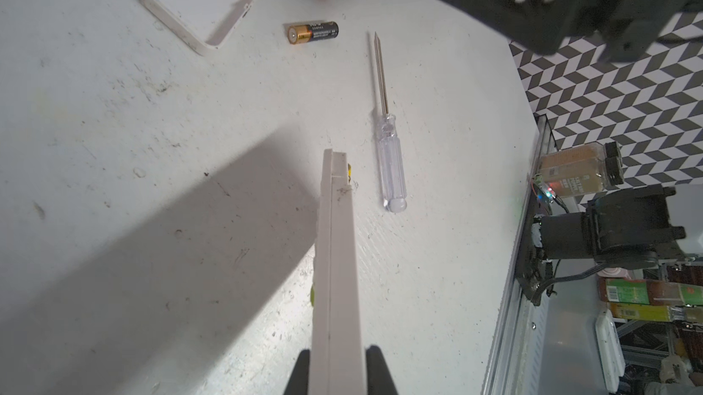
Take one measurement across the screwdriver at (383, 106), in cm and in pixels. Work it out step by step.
Physical span ≈ 15.1 cm
Edges: (374, 32), (396, 212)
Span in the image = √((396 − 374)² + (212 − 32)²) = 181 px
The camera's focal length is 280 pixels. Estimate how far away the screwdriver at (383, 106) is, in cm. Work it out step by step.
Depth = focal length × physical span ÷ span in the image = 280 × 15.1 ÷ 181 = 23.4 cm
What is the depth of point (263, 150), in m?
0.167
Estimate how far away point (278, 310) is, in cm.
15.9
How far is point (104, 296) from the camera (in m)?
0.112
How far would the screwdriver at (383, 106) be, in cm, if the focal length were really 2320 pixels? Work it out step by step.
Depth = focal length × physical span ÷ span in the image = 2320 × 15.1 ÷ 181 = 193.5 cm
